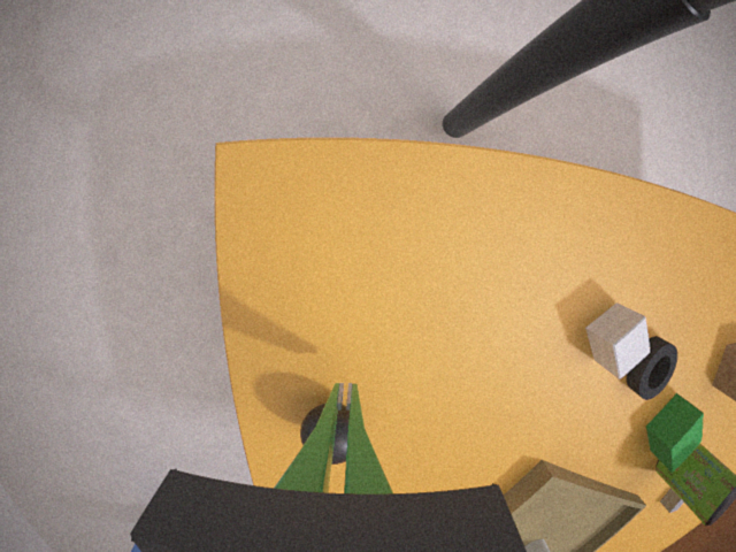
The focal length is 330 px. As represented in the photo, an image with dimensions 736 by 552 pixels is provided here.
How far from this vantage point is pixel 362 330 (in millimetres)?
193

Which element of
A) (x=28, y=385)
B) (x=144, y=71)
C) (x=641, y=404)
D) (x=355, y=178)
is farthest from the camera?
(x=28, y=385)

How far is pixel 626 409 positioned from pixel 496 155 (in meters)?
0.262

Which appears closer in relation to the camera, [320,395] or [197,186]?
[320,395]

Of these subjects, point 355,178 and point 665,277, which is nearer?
point 355,178

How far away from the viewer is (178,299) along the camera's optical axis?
1059 millimetres

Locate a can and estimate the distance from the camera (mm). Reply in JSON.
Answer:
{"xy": [680, 474], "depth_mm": 206}

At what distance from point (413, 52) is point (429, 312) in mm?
1039

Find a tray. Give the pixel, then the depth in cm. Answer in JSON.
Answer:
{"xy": [569, 510], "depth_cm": 25.0}

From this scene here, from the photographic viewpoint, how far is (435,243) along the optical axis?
182mm

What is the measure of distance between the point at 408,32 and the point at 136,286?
4.394 ft

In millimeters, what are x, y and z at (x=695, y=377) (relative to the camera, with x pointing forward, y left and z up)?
(225, -367, -114)

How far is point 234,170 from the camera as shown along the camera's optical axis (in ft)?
0.554

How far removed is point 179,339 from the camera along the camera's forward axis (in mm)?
1095

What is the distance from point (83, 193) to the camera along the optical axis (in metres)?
0.946

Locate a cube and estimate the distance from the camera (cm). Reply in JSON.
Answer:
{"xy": [619, 339], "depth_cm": 16.7}

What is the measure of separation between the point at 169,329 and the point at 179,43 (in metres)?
1.078

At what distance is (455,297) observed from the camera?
190 mm

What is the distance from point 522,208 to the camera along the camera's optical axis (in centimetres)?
17.9

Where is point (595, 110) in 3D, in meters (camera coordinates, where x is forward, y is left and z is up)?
(0.945, -0.877, 0.637)

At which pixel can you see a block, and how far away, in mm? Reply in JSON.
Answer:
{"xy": [675, 431], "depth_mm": 196}
